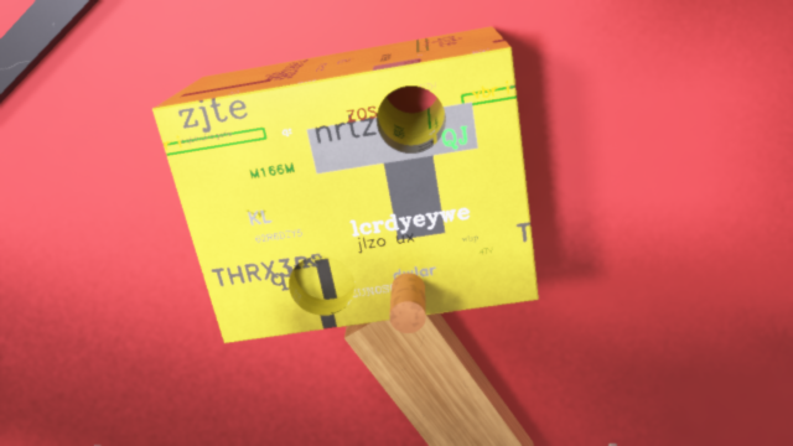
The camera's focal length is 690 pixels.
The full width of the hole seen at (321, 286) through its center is 2 centimetres.
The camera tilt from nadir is 22 deg.
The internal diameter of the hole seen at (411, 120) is 2 centimetres.
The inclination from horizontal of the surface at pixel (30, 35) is 0 deg.
